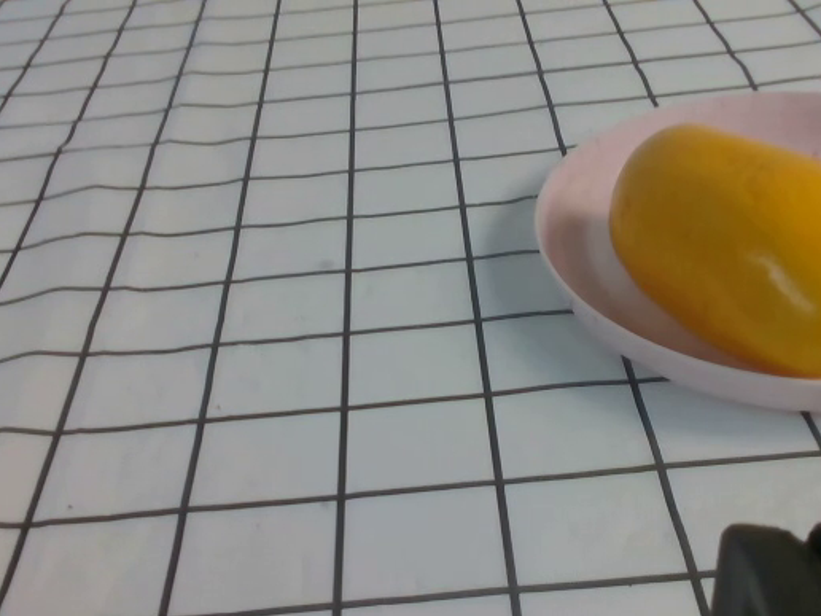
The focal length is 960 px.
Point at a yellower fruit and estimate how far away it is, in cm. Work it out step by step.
Pixel: (754, 241)
Edges: (722, 349), (800, 154)
Size in pixels = sqrt((800 - 722)**2 + (349 - 154)**2) = 210 px
Physical size ~ 6.6 cm
Depth = focal length * physical size / size in pixels = 960 * 6.6 / 210 = 30.2 cm
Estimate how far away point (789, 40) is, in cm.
48.5
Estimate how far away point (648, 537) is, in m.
0.27
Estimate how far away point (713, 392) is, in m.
0.30
